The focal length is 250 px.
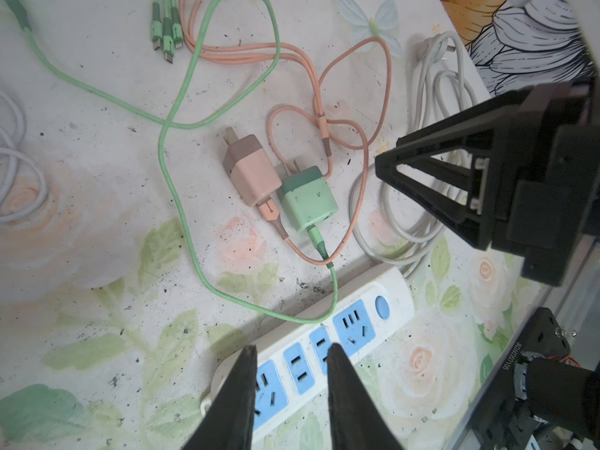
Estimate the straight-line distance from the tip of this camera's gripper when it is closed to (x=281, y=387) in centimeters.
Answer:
11.7

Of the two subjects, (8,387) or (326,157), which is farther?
(326,157)

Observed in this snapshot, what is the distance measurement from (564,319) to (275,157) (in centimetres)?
47.4

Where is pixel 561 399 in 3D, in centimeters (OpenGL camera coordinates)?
(27.4, -17.0, -27.6)

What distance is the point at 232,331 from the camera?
0.697 ft

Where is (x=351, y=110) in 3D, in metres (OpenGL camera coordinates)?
(0.061, 0.126, -0.296)

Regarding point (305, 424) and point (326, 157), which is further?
point (326, 157)

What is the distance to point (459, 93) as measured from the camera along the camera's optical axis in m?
0.368

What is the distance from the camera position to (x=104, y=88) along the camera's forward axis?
0.662 ft

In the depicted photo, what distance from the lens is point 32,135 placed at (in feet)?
0.589

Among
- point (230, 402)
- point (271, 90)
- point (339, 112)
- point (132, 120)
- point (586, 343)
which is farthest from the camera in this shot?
point (586, 343)

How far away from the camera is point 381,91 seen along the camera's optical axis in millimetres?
318

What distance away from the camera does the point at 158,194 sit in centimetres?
20.6

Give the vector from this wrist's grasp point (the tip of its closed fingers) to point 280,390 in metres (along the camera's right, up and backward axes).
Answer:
(-0.013, -0.068, -0.095)

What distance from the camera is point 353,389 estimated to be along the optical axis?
0.238 ft

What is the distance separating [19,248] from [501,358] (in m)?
0.492

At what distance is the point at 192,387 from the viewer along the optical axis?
195 millimetres

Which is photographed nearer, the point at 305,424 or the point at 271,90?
the point at 305,424

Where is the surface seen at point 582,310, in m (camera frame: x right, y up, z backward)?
(0.435, -0.123, -0.402)

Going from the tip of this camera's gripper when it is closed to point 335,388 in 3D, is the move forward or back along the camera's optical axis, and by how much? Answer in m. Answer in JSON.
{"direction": "back", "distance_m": 0.019}

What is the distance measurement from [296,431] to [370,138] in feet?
0.938

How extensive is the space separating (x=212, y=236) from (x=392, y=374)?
221 millimetres

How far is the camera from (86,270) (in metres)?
0.180

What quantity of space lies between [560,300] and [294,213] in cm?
44.4

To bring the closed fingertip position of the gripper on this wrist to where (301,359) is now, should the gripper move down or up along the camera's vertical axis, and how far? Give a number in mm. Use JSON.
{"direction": "down", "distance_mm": 51}

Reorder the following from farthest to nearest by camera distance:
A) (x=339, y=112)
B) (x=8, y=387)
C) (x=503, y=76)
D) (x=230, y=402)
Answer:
(x=503, y=76), (x=339, y=112), (x=8, y=387), (x=230, y=402)
